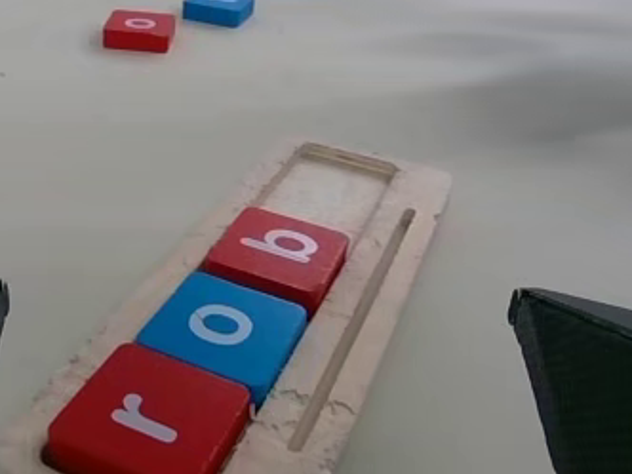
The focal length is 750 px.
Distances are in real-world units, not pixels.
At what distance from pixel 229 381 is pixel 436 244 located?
0.325 ft

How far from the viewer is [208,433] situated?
13.1 cm

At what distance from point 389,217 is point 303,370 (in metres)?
0.07

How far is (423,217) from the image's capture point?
0.22 m

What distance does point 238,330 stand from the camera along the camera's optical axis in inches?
6.21

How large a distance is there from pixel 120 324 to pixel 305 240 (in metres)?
0.06

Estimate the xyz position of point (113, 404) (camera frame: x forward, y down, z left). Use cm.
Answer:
(13.2, 3.1, 3.7)

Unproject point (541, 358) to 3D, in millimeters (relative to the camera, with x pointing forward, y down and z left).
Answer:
(102, 16, -29)

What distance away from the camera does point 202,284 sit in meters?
0.17

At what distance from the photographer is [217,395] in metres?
0.14

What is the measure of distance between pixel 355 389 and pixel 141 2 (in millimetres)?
290

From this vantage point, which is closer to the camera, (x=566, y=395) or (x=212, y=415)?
(x=566, y=395)

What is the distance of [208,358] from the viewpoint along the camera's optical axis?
5.84 inches

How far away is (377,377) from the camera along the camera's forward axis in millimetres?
173

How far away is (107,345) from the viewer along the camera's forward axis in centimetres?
15.2

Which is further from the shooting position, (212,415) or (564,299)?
(212,415)
